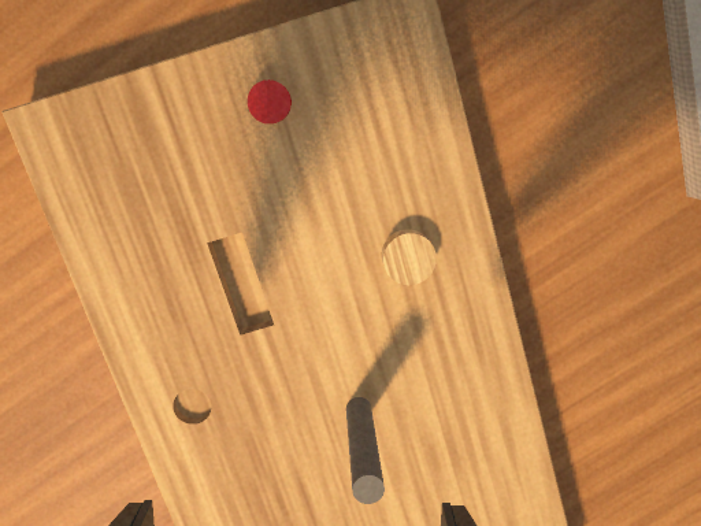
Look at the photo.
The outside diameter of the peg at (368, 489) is 0.009 m.
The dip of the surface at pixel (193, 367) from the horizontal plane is 0 deg.
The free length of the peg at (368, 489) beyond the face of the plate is 0.048 m.
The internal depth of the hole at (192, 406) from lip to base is 0.004 m.
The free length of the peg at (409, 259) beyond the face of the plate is 0.007 m.
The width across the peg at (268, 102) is 0.013 m.
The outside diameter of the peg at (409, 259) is 0.016 m.
